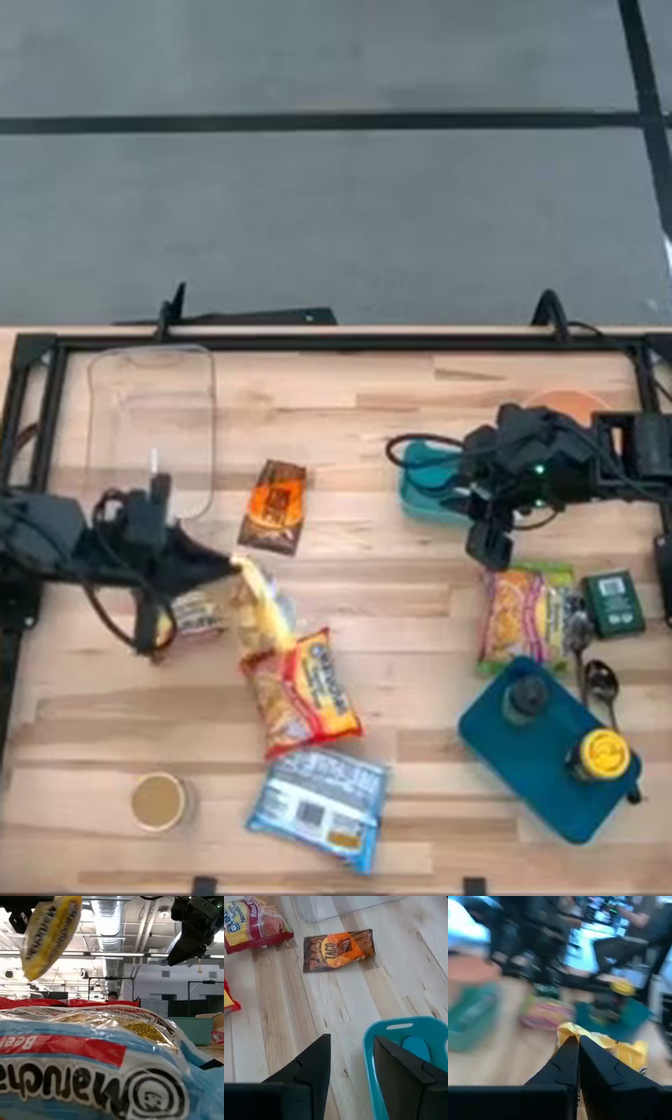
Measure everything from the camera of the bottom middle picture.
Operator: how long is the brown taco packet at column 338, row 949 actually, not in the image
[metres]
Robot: ~0.121 meters
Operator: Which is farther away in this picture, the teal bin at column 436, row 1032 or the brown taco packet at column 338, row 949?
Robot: the brown taco packet
